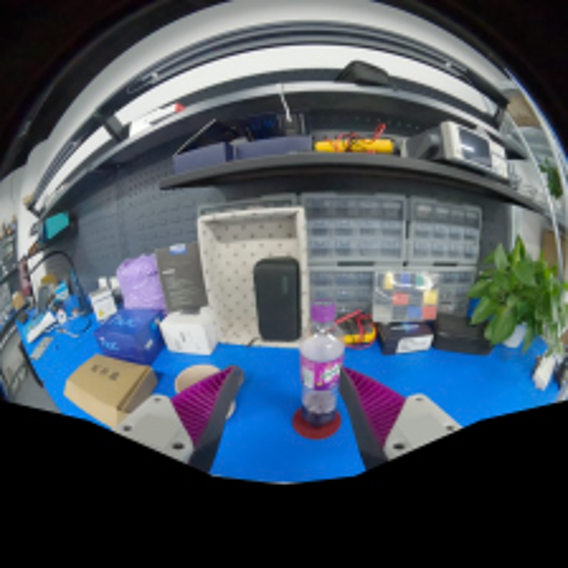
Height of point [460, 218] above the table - 0.335 meters
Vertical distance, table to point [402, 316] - 0.074 meters
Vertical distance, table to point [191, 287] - 0.156 meters
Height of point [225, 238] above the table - 0.279 meters
